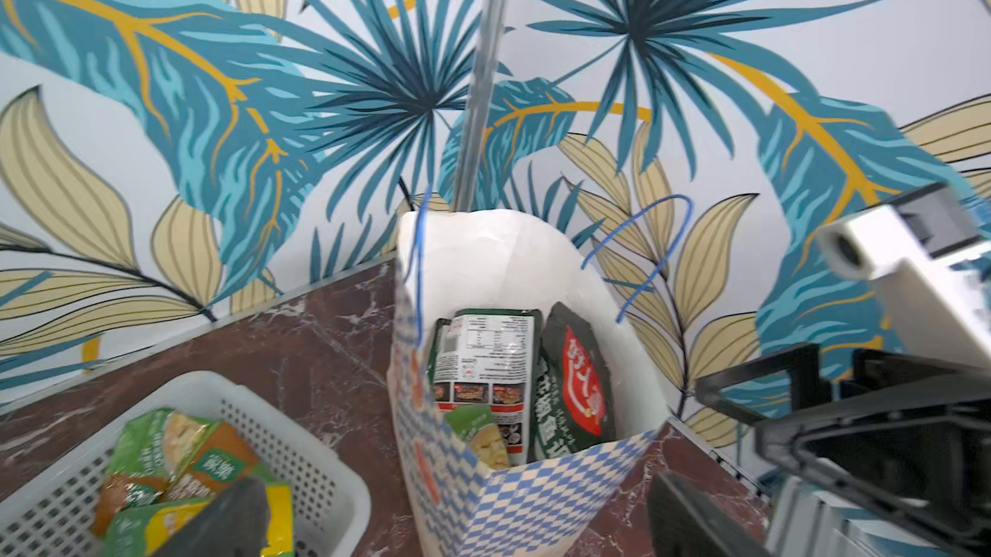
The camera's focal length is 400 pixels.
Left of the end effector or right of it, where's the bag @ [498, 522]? Right.
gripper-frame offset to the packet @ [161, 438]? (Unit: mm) Left by 298 millimeters, down by 242 millimeters, forward by 225 millimeters.
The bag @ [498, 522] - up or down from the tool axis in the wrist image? Down.
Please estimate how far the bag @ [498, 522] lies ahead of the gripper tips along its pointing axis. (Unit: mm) 130 millimeters.
